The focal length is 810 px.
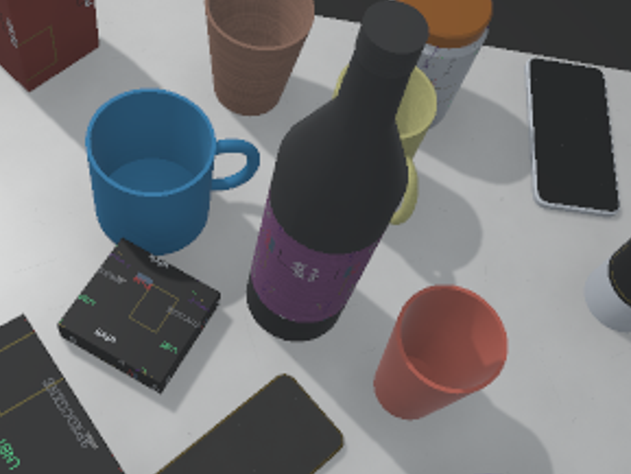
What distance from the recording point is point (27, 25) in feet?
1.99

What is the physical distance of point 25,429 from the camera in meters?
0.37

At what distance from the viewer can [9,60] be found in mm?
648

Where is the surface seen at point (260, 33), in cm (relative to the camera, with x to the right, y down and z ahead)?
(-4.6, -17.0, 69.0)

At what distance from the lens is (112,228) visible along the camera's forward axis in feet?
1.96

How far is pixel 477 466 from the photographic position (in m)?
0.59

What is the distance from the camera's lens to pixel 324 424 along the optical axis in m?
0.57

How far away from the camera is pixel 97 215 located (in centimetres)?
61.4

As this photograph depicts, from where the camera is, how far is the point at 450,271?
65.7 cm

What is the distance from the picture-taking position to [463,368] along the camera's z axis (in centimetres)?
56.7
